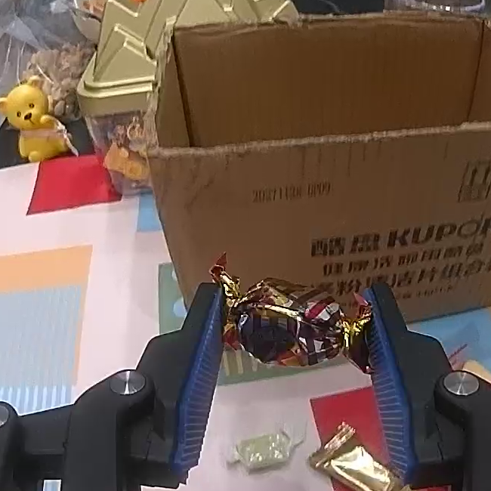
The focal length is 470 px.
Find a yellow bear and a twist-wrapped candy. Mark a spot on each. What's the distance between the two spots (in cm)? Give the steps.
Yellow bear: at (44, 137), depth ≈ 43.2 cm
Twist-wrapped candy: at (291, 325), depth ≈ 10.3 cm
Difference across the image ≈ 26.9 cm
Depth difference = 43.2 - 10.3 = 32.9 cm
Distance = √(difference across the image² + depth difference²) = √(26.9² + 32.9²) = 42.5 cm
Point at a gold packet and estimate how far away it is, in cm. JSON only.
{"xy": [342, 458], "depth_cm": 20.7}
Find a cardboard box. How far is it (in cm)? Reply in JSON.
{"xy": [426, 154], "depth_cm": 19.1}
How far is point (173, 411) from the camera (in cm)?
7.0
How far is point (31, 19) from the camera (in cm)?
48.5
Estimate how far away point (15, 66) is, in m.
0.449
